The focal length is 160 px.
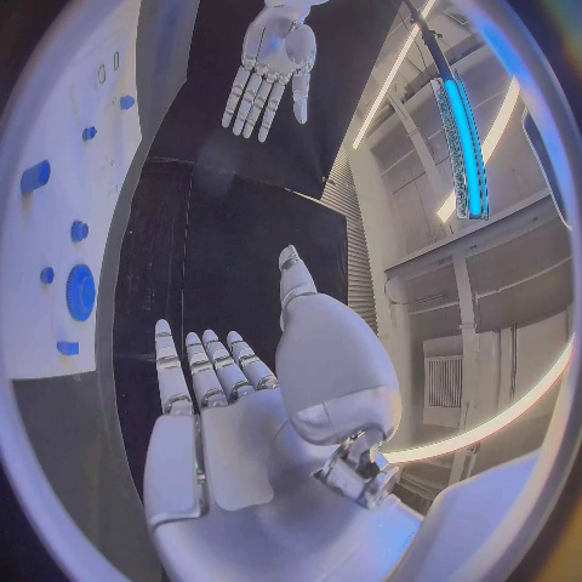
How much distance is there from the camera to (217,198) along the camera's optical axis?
2.450ft

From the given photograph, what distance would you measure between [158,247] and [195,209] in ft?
0.776

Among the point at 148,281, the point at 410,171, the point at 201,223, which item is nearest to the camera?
the point at 148,281

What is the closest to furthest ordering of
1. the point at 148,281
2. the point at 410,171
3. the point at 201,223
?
1. the point at 148,281
2. the point at 201,223
3. the point at 410,171

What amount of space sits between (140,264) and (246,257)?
52.4 centimetres

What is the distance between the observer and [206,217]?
0.718 meters

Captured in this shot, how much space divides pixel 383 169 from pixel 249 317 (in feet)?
8.830

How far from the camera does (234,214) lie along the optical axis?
0.782 m

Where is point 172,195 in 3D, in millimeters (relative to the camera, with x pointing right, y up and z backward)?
(-566, 382, -650)

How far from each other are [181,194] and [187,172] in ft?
0.372

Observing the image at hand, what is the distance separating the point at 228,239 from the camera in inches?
29.89

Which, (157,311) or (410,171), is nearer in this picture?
(157,311)

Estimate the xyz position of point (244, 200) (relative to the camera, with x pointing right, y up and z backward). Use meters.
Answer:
(-0.221, 0.387, -0.808)

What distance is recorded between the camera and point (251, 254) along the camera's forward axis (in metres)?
0.802

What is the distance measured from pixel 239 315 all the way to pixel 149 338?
430 mm

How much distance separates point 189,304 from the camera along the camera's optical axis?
0.659 m

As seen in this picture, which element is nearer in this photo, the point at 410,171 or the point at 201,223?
the point at 201,223

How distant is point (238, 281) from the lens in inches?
30.07

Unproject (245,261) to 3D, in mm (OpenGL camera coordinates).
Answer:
(-198, 117, -787)

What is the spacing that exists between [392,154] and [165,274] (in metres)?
3.024

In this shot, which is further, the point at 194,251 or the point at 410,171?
the point at 410,171

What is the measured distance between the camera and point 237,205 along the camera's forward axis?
0.791 m

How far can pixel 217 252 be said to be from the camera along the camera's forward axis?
0.731m
